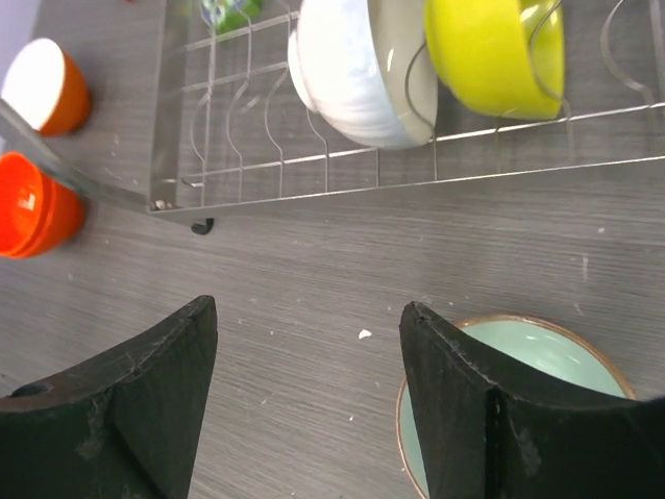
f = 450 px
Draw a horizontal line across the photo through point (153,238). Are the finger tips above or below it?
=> below
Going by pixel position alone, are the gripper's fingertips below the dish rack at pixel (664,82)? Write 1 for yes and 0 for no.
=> 1
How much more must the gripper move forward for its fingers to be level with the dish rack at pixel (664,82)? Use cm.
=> 17.3 cm
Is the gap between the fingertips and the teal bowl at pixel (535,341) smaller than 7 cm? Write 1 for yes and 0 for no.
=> 0
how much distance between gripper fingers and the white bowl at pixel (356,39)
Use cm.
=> 13.6 cm
